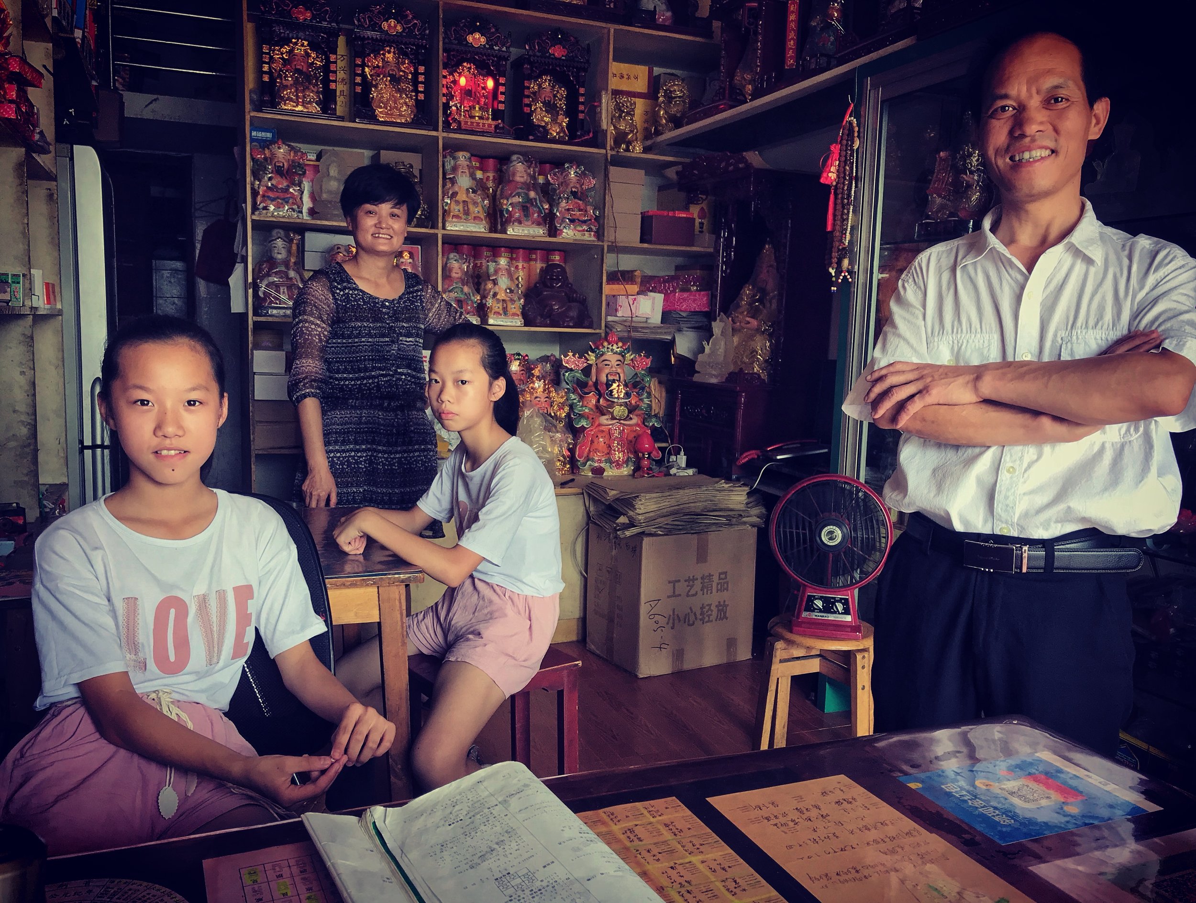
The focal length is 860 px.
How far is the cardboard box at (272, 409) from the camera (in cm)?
335.5
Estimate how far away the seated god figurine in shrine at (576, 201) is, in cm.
371.5
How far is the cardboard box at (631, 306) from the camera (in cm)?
378.9
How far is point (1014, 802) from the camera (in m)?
0.835
